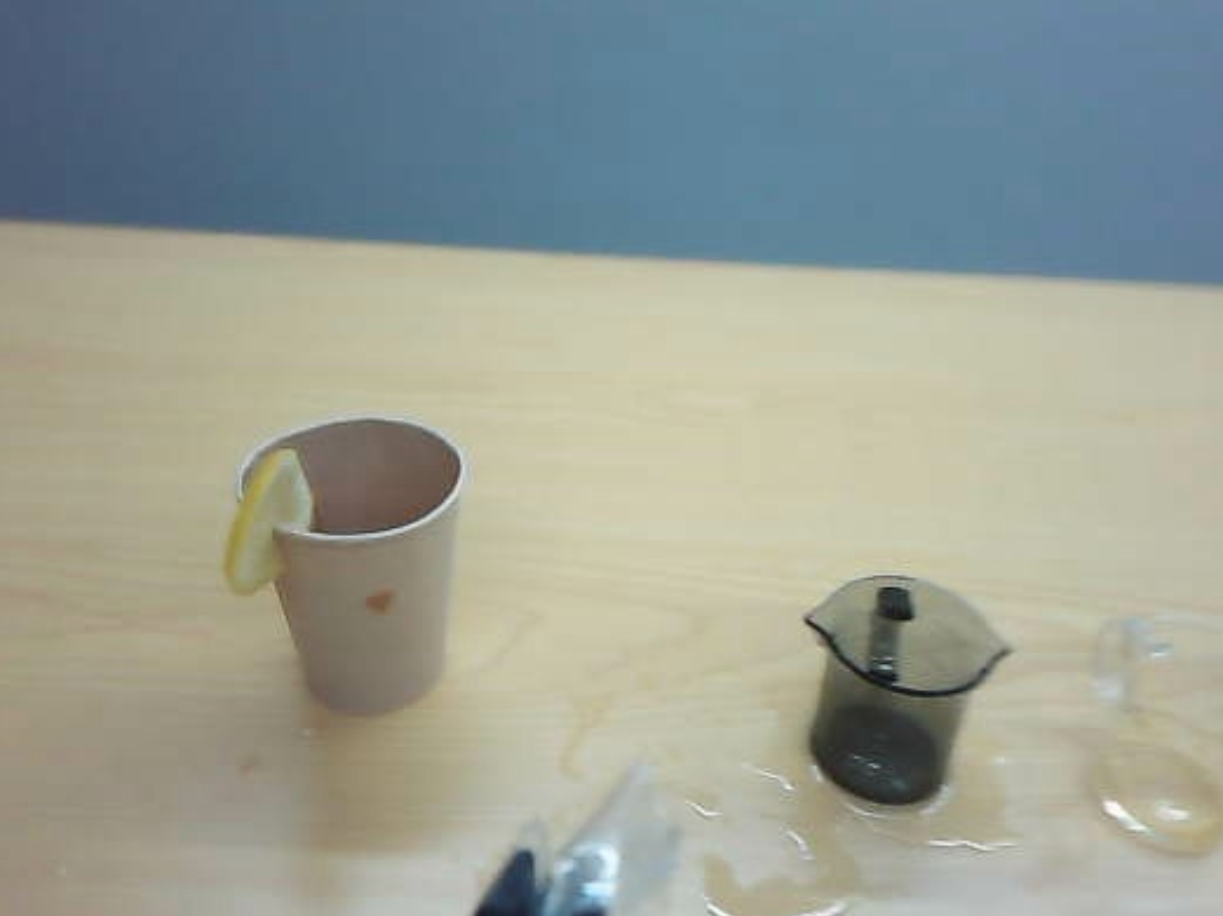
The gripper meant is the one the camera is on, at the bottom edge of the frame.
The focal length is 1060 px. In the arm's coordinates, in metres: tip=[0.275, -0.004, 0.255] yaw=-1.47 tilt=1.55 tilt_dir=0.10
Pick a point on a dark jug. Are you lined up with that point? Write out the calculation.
Dark jug: pixel (900, 689)
Where the gripper would land, going straight down: below the image
Offset right in the image ≈ 0.093 m
Offset up in the image ≈ 0.201 m
Image right, in the arm's axes = (cos(yaw), sin(yaw)) = (cos(-1.47), sin(-1.47)) = (0.101, -0.995)
Image up, in the arm's axes = (-sin(yaw), cos(yaw)) = (0.995, 0.101)
Move = offset right × image right + offset up × image up = 0.093 × (0.101, -0.995) + 0.201 × (0.995, 0.101) = (0.209, -0.072) m
New position = tip + move = (0.275, -0.004) + (0.209, -0.072) = (0.484, -0.076) m
Distance to move = √(0.209² + (-0.072)²) = 0.221 m
Lined up (within 0.02 m)? 0.221 ≥ 0.02, so no
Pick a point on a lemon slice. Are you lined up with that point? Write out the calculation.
Lemon slice: pixel (266, 517)
Where the gripper would land, going straight down: below the image
Offset right in the image ≈ -0.108 m
Offset up in the image ≈ 0.214 m
Image right, in the arm's axes = (cos(yaw), sin(yaw)) = (cos(-1.47), sin(-1.47)) = (0.101, -0.995)
Image up, in the arm's axes = (-sin(yaw), cos(yaw)) = (0.995, 0.101)
Move = offset right × image right + offset up × image up = -0.108 × (0.101, -0.995) + 0.214 × (0.995, 0.101) = (0.202, 0.129) m
New position = tip + move = (0.275, -0.004) + (0.202, 0.129) = (0.477, 0.125) m
Distance to move = √(0.202² + 0.129²) = 0.240 m
Lined up (within 0.02 m)? 0.240 ≥ 0.02, so no
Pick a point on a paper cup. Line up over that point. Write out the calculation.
Paper cup: pixel (376, 583)
Where the gripper would land, going straight down: below the image
Offset right in the image ≈ -0.081 m
Offset up in the image ≈ 0.227 m
Image right, in the arm's axes = (cos(yaw), sin(yaw)) = (cos(-1.47), sin(-1.47)) = (0.101, -0.995)
Image up, in the arm's axes = (-sin(yaw), cos(yaw)) = (0.995, 0.101)
Move = offset right × image right + offset up × image up = -0.081 × (0.101, -0.995) + 0.227 × (0.995, 0.101) = (0.218, 0.104) m
New position = tip + move = (0.275, -0.004) + (0.218, 0.104) = (0.493, 0.100) m
Distance to move = √(0.218² + 0.104²) = 0.242 m
Already lined up (within 0.02 m)? 0.242 ≥ 0.02, so no
